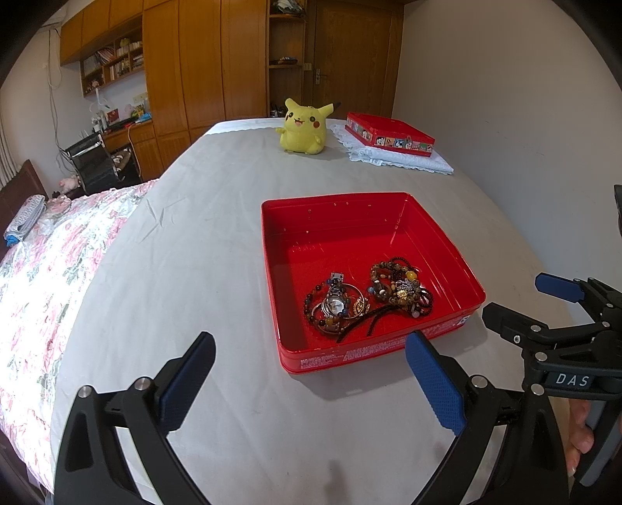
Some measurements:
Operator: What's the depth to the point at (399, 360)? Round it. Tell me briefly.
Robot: Its depth is about 25cm.
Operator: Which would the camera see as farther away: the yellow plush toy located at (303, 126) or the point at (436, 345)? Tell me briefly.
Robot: It's the yellow plush toy located at (303, 126).
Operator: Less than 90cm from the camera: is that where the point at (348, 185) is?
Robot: Yes.
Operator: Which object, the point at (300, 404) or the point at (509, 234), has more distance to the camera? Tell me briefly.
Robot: The point at (509, 234), I'd say.
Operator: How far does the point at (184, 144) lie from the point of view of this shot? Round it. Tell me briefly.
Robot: 179cm.
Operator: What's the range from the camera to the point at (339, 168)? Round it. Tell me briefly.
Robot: Maybe 57cm.
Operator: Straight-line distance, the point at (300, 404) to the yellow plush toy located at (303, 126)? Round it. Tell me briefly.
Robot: Around 59cm.
